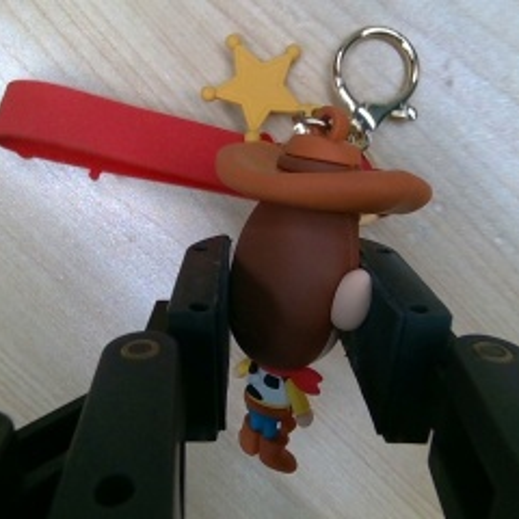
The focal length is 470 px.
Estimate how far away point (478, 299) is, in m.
0.141
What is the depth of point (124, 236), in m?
0.144
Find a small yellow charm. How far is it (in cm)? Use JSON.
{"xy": [256, 91], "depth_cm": 13.0}
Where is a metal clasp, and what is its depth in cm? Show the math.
Position in the image: (368, 113)
Endpoints: (361, 31), (391, 115)
Span in pixels = √((391 - 361)² + (115 - 31)²) = 89 px
Real span ≈ 2.4 cm
Distance = focal length × real span / span in pixels = 470 × 2.4 / 89 = 12.7 cm
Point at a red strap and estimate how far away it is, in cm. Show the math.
Position in the image: (61, 124)
Endpoints: (111, 169), (127, 106)
Span in pixels = √((127 - 111)² + (169 - 106)²) = 65 px
Real span ≈ 1.8 cm
Distance = focal length × real span / span in pixels = 470 × 1.8 / 65 = 13.0 cm
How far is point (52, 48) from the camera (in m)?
0.134
